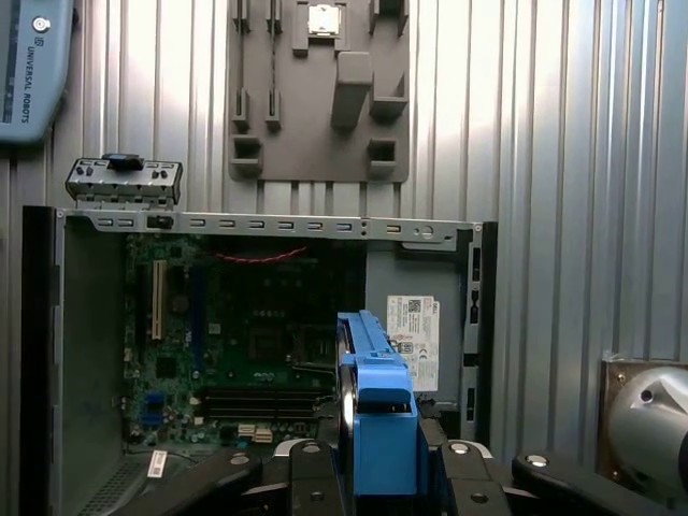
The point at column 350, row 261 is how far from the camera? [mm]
477

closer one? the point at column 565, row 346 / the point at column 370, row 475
point at column 370, row 475

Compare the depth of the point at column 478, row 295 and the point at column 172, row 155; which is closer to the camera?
point at column 478, row 295

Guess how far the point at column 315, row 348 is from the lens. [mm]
475

